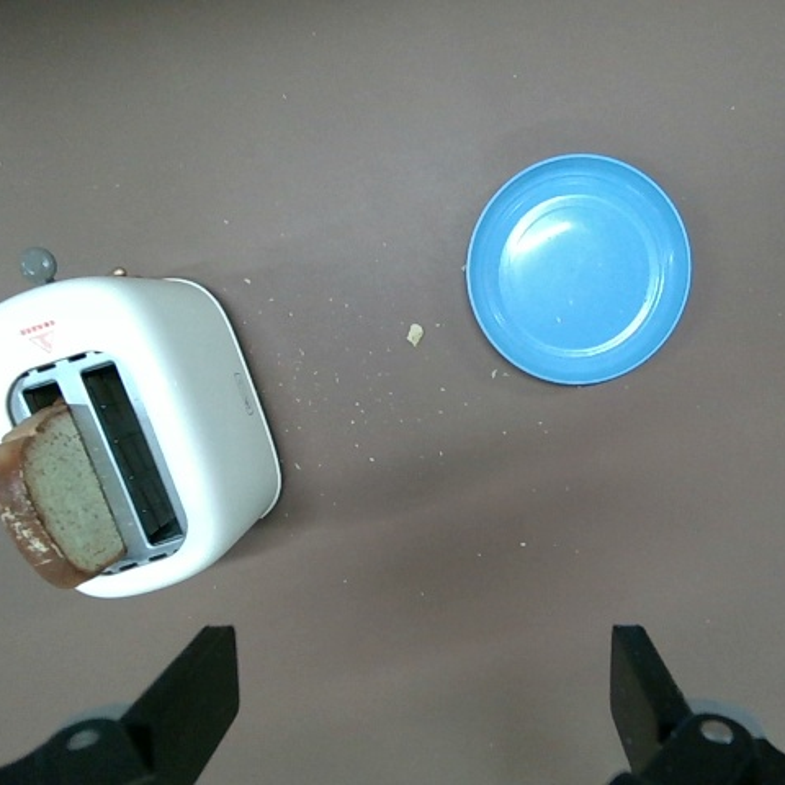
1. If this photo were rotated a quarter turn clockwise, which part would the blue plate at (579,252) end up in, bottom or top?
Bottom
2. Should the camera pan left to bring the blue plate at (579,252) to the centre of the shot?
No
